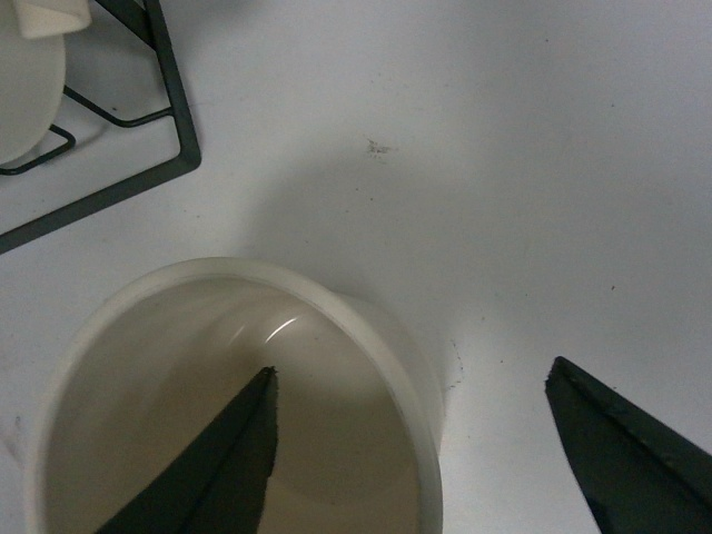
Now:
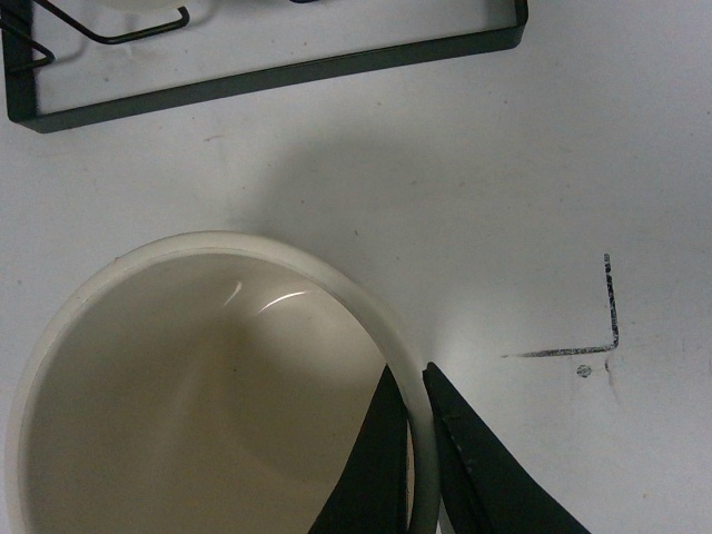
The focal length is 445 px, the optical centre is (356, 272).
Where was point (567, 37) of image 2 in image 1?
[237, 149]
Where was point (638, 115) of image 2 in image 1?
[302, 204]
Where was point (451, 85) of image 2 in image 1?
[155, 211]
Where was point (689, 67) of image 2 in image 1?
[334, 154]
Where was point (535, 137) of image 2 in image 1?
[225, 242]
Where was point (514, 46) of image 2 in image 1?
[197, 166]
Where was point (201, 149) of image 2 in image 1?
out of view
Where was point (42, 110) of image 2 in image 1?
out of view
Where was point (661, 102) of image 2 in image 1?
[319, 189]
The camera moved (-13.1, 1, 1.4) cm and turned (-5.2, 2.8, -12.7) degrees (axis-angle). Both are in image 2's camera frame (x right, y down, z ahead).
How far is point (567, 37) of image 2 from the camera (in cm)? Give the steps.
In image 1: (237, 149)
Lens distortion: small
Corrected for the turn = (237, 149) rotated by (5.2, -2.8, 12.7) degrees = (245, 76)
Disparity in x = 245 - 567 = -322 px
Pixels from centre = 245 - 356 = -111 px
Depth = (focal length * move right - pixels from centre * move ahead) / disparity = (445 * (-13.1) - (-111) * 1.4) / (-322) = (-5829.5 - (-155.4)) / (-322) = -5674.1 / (-322) = 17.6 cm
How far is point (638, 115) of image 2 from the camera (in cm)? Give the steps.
In image 1: (302, 204)
Lens distortion: small
Corrected for the turn = (302, 204) rotated by (5.2, -2.8, 12.7) degrees = (300, 149)
Disparity in x = 300 - 638 = -338 px
Pixels from centre = 300 - 356 = -56 px
Depth = (focal length * move right - pixels from centre * move ahead) / disparity = (445 * (-13.1) - (-56) * 1.4) / (-338) = (-5829.5 - (-78.4)) / (-338) = -5751.1 / (-338) = 17.0 cm
